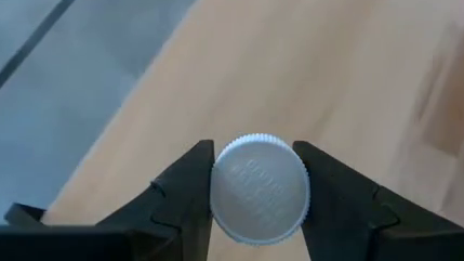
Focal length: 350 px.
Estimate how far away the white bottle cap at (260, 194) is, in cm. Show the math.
Physical span: about 2.7 cm
Opposite edges: (260, 134), (260, 244)
Span in the image = 244 - 134 = 110 px
Depth = focal length * physical span / span in the image = 350 * 2.7 / 110 = 8.6 cm
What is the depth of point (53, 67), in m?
1.502
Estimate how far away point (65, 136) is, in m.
1.346
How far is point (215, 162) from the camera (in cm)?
8.9
